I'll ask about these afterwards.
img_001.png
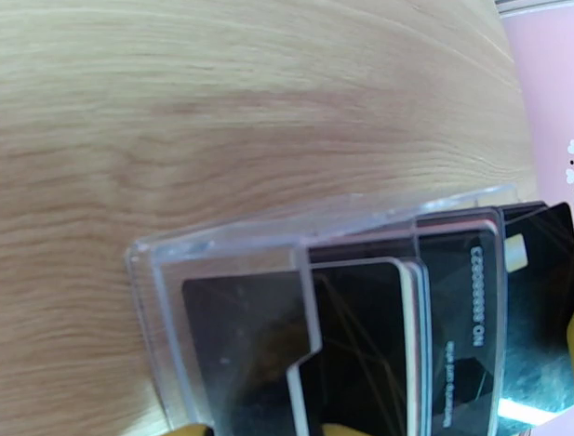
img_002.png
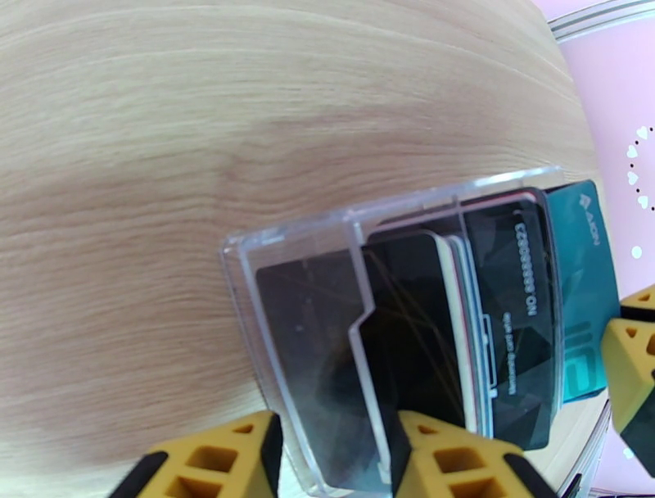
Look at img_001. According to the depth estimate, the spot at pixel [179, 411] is 0.098 meters from the camera.
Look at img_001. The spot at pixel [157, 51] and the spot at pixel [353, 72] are 0.093 meters apart.
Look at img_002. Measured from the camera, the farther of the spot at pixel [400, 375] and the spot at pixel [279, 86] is the spot at pixel [279, 86].
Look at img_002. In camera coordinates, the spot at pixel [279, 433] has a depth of 0.089 meters.
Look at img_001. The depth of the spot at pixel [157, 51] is 0.101 meters.
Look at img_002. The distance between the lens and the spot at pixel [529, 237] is 0.084 meters.
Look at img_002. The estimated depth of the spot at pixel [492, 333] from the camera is 0.092 meters.
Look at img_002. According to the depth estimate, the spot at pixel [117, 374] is 0.084 meters from the camera.
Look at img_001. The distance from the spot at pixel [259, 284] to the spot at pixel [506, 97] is 0.410 meters.
